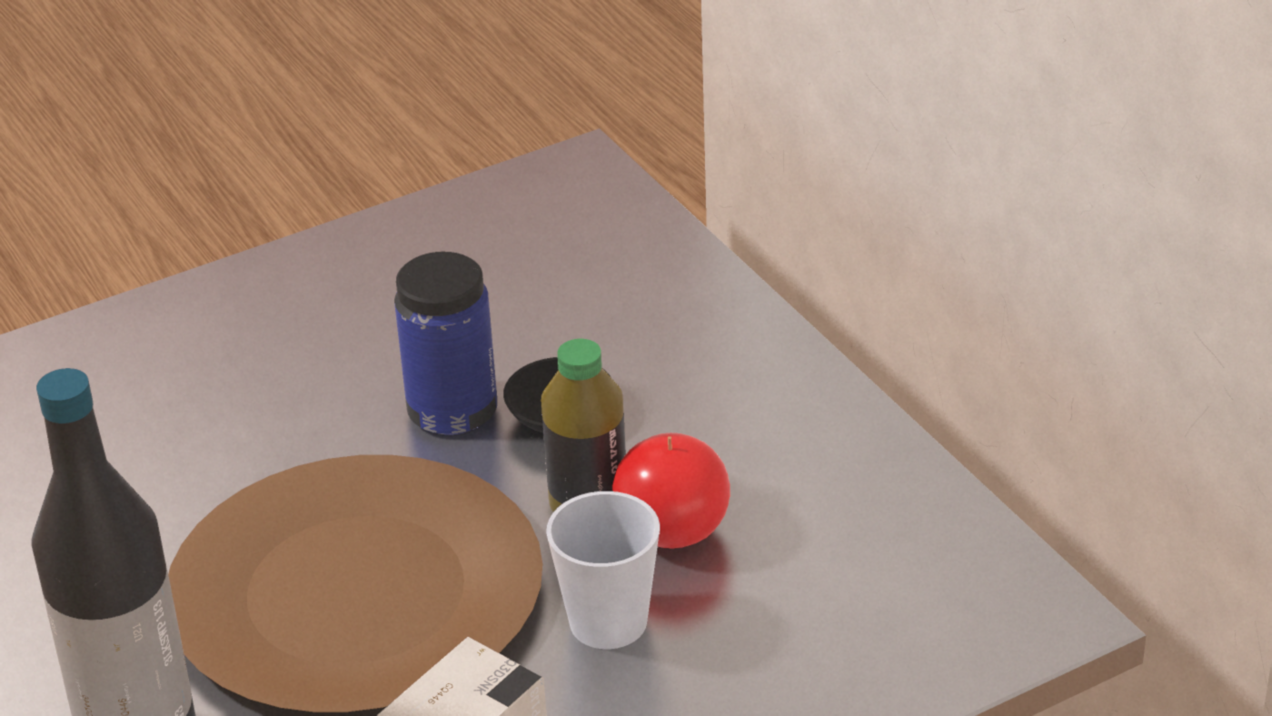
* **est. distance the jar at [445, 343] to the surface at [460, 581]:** 0.18 m
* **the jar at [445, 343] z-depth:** 1.89 m
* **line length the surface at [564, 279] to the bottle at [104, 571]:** 0.62 m
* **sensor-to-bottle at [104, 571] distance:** 1.56 m
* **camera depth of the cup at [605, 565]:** 1.70 m
